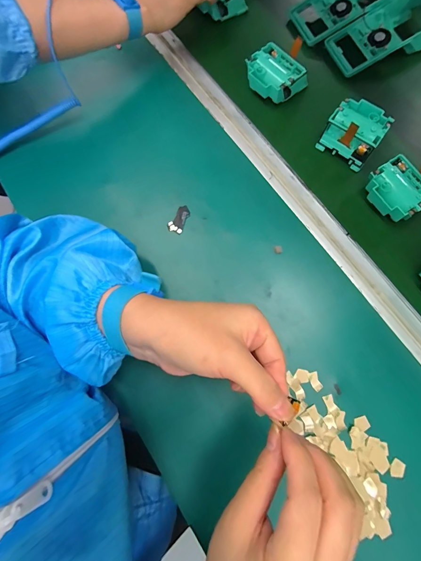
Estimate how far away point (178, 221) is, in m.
0.39
